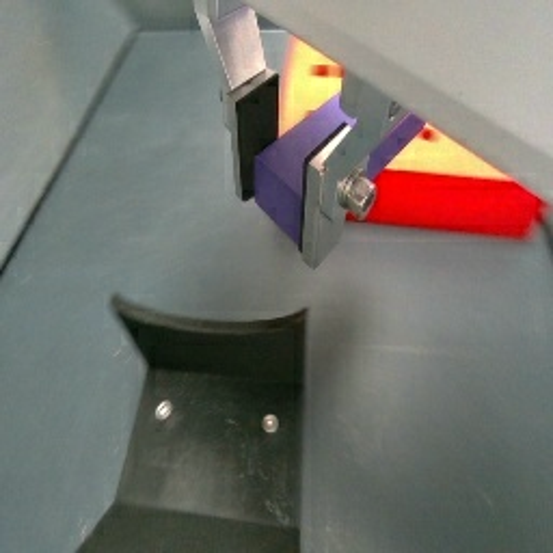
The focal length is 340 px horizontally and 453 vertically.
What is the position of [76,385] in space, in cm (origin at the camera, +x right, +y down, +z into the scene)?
(-15.1, 6.4, 26.0)

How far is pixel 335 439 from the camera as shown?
23.1 centimetres

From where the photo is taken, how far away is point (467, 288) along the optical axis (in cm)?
27.9

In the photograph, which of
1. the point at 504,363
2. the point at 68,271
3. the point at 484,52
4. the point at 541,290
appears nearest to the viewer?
the point at 484,52

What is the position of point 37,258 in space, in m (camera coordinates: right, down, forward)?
(-0.224, -0.013, 0.322)

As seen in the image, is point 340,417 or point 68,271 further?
point 68,271

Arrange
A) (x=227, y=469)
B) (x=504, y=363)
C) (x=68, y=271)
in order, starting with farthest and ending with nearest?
(x=68, y=271) > (x=504, y=363) > (x=227, y=469)

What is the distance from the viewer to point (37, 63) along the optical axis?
39.6cm

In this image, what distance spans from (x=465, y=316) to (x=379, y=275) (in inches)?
2.78

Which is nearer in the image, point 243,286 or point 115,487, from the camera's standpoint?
point 115,487

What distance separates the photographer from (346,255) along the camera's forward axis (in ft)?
0.99

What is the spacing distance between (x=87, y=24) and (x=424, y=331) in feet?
1.70

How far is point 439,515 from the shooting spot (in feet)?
0.68

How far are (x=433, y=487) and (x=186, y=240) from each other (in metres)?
0.25

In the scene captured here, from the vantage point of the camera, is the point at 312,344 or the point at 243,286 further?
the point at 243,286

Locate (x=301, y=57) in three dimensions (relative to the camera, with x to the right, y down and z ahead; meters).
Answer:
(0.034, -0.178, 0.363)

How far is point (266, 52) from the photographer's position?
47.1 cm

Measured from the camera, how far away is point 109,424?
0.803ft

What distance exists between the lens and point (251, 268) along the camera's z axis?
302mm

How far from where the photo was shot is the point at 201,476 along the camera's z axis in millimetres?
219

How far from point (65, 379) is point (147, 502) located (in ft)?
0.35

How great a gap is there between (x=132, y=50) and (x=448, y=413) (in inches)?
20.95

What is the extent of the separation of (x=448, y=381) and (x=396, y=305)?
57 mm
